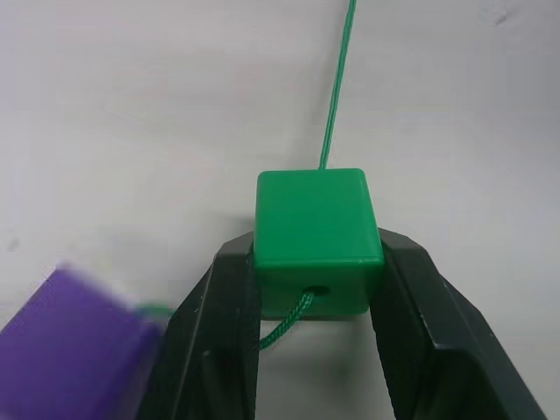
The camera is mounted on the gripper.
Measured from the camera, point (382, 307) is 7.6 centimetres away.
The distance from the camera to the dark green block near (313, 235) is 7.9 centimetres.
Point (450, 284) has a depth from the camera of 6.5 centimetres.
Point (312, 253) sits 7.6 centimetres from the camera.
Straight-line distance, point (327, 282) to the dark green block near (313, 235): 1.1 centimetres.
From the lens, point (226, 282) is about 6.8 centimetres away.
